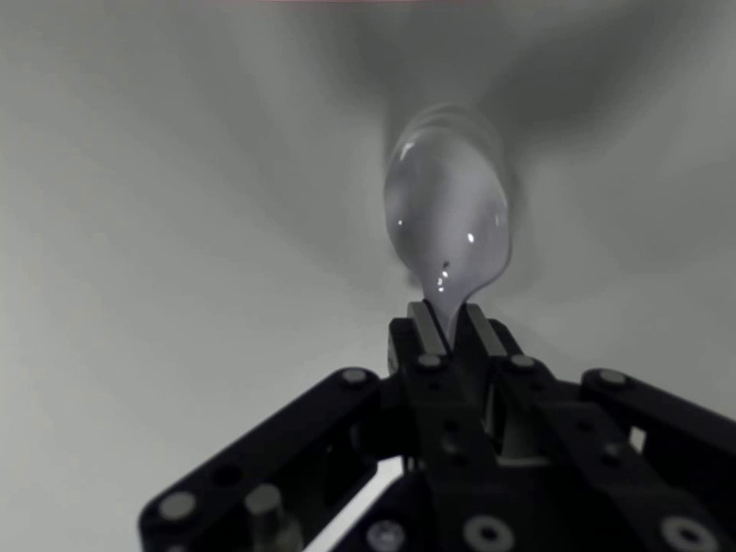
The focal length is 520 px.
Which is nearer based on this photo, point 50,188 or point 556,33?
point 556,33

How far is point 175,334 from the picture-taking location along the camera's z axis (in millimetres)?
194

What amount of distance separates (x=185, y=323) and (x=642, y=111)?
16.2 centimetres

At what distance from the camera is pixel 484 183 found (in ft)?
0.512

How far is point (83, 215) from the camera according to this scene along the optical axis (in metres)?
0.174

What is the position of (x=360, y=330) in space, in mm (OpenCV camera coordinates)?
(-3, 20, 188)

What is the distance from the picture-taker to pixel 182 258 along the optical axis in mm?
179

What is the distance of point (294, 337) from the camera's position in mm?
191

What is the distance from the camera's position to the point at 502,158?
158 millimetres

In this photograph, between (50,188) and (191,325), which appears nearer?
(50,188)

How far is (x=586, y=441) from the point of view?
9.3 cm

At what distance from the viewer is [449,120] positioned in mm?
153

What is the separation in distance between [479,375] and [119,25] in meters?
0.141

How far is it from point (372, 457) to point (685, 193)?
0.391 ft

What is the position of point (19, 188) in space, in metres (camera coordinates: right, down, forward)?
(-0.117, -0.030, 0.171)

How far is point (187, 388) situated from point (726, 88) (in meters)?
0.201

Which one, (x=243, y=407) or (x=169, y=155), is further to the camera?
(x=243, y=407)
